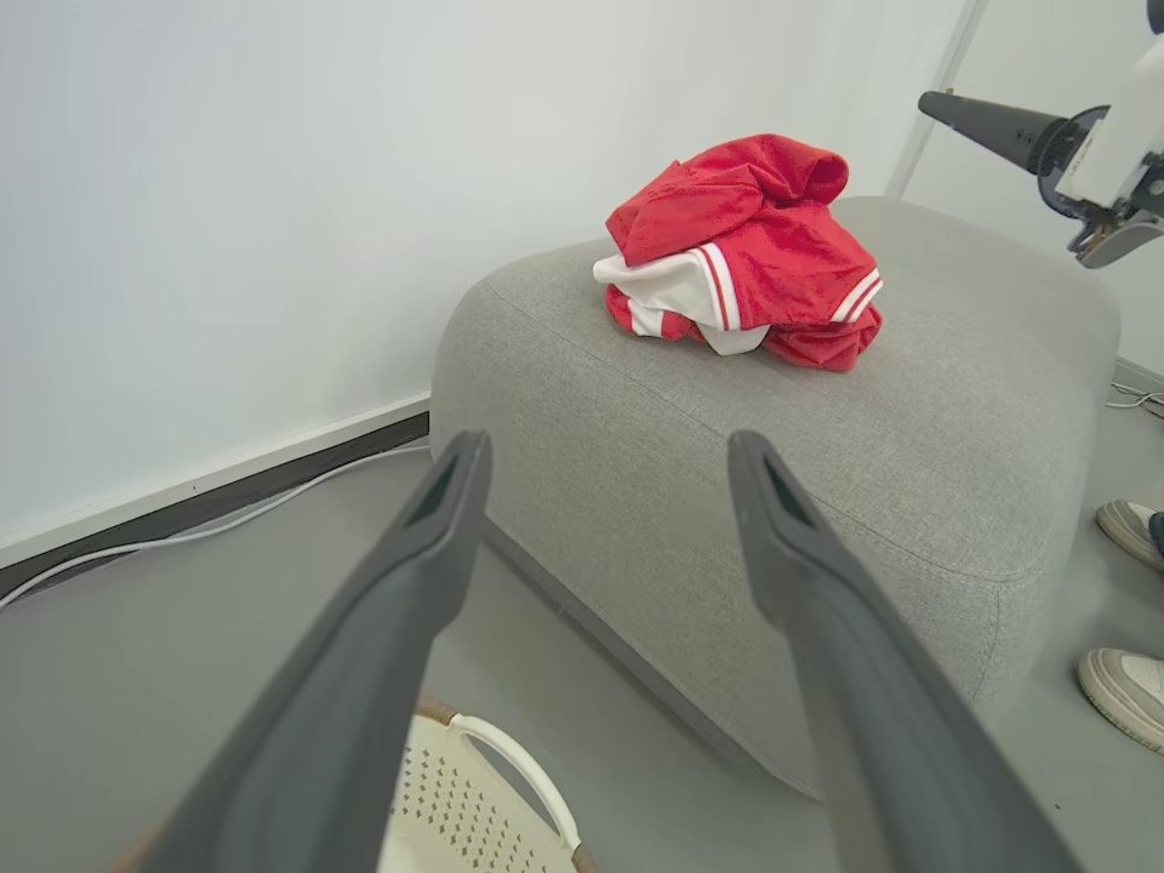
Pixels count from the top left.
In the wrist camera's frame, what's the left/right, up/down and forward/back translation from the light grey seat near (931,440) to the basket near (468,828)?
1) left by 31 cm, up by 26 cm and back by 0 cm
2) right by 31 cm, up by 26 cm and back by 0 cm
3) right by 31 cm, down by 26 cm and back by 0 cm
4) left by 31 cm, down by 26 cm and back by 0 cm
4)

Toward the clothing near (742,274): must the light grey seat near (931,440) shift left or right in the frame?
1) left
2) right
1)

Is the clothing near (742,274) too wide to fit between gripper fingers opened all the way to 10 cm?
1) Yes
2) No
1)

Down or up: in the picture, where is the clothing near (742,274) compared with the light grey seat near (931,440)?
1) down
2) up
2)

